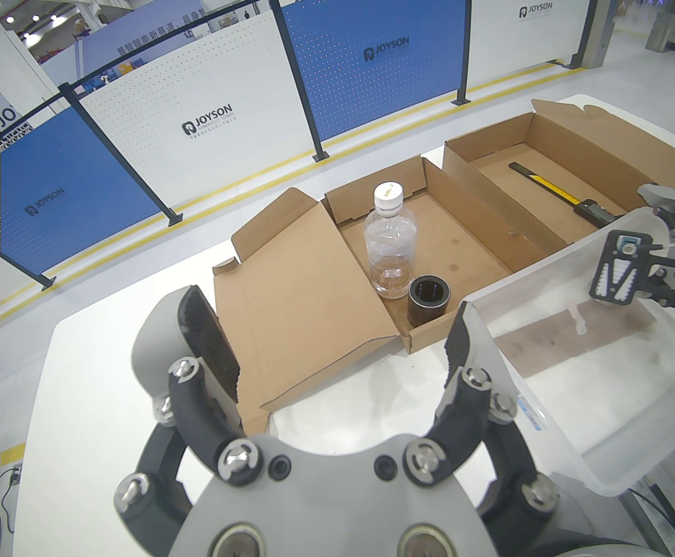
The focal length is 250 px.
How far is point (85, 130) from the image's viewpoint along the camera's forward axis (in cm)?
163.1

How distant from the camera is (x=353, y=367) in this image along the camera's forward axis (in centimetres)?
35.5

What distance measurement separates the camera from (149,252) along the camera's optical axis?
82.17 inches

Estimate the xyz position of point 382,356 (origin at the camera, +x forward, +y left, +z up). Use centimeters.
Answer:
(35.5, -7.0, -9.5)

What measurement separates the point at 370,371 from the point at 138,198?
8.586 ft

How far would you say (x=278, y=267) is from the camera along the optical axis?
0.45 metres

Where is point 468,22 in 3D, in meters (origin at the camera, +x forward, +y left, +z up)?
(1.821, -1.086, 2.134)

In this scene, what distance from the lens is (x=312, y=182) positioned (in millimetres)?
2074

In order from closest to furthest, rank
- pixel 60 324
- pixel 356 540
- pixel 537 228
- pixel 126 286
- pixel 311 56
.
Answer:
pixel 356 540 < pixel 537 228 < pixel 60 324 < pixel 311 56 < pixel 126 286

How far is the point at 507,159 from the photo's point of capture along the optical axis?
0.52 meters

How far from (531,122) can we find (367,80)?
2021mm

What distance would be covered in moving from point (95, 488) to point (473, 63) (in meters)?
3.29

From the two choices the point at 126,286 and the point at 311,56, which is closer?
the point at 311,56

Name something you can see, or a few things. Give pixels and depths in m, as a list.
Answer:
- caliper (559, 193): 0.430 m
- bottle (390, 248): 0.307 m

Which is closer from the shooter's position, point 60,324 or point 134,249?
point 60,324

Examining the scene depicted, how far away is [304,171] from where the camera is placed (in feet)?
7.18

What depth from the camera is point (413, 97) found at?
218.9 centimetres

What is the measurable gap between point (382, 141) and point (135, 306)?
228.5cm
